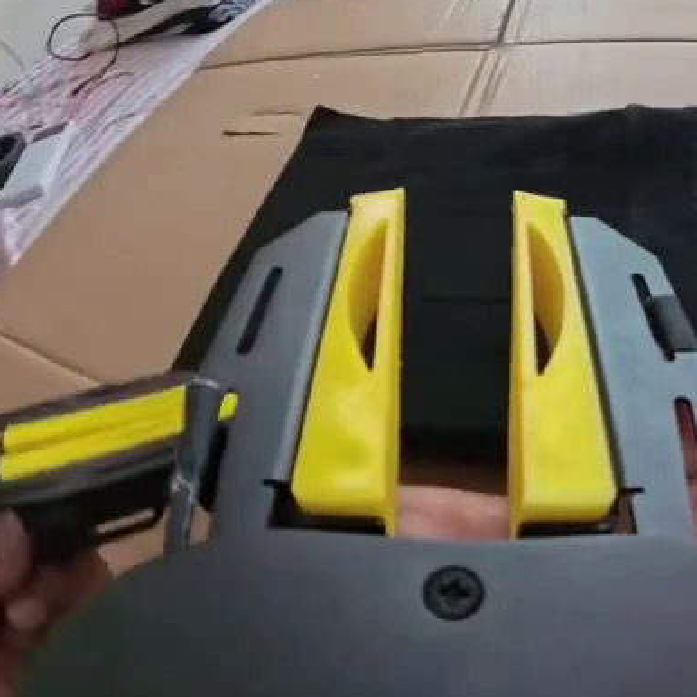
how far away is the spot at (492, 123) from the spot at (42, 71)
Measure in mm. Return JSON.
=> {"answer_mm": 1097}
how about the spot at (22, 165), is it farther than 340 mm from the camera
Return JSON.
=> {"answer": true}
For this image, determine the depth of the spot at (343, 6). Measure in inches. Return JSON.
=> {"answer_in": 26.8}
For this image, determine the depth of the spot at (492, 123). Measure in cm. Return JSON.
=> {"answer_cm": 34.9}
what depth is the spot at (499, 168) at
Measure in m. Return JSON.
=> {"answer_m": 0.327}
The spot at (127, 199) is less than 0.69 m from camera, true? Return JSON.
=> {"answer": true}
